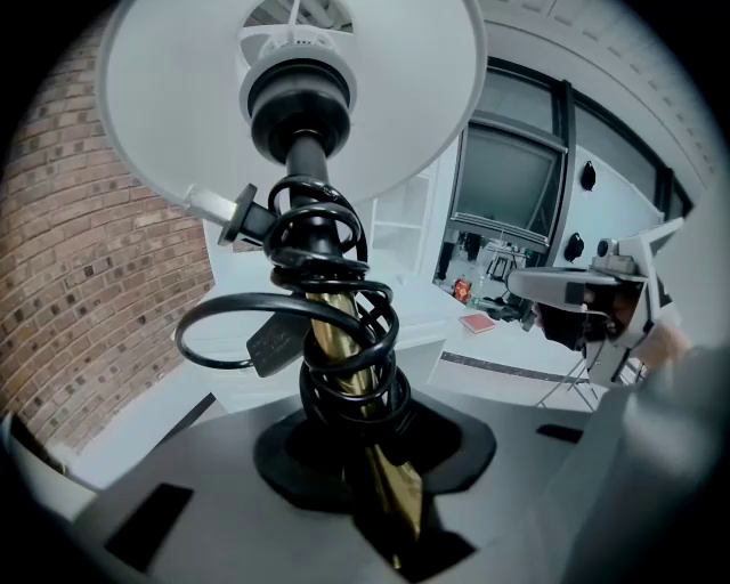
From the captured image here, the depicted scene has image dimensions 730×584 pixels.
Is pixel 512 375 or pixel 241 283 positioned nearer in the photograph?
pixel 241 283

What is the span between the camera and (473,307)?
1337mm

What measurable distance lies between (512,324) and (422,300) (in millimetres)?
1152

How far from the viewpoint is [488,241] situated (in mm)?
1288

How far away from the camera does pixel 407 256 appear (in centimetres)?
94.0

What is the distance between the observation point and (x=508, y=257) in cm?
128.6

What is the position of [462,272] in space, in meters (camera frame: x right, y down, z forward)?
(0.860, -0.196, 1.437)

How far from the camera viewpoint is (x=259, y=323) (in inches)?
18.13

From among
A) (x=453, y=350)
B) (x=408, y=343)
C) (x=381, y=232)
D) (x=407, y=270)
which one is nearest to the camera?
(x=408, y=343)

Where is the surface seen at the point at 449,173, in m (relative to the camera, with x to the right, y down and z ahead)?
(0.473, -0.688, 0.815)

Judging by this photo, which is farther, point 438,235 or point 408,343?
point 438,235

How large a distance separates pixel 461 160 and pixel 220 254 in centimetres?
148.0

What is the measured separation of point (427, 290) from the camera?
74.5 cm

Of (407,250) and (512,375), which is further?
(512,375)

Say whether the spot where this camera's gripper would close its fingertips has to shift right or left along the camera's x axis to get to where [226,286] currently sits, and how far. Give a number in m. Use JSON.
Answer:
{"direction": "left", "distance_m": 0.603}

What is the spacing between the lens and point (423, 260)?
3.486 feet

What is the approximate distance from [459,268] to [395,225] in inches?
38.45

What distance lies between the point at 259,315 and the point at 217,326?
0.135 meters

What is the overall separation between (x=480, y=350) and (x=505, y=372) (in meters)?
0.345

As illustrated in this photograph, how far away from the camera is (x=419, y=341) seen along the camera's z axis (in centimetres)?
62.9

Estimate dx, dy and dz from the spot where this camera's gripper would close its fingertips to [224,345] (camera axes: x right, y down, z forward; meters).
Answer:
(-0.411, 0.092, 0.282)

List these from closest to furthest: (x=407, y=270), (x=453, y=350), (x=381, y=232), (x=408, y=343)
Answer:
(x=408, y=343) → (x=407, y=270) → (x=381, y=232) → (x=453, y=350)

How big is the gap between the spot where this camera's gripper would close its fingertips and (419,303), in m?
0.561

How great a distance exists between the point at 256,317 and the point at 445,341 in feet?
2.418

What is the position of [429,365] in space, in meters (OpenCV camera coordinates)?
(0.299, 0.348, 0.768)

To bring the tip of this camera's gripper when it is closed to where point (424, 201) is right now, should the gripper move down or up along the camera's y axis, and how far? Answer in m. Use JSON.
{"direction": "up", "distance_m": 0.500}

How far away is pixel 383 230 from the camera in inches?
40.92
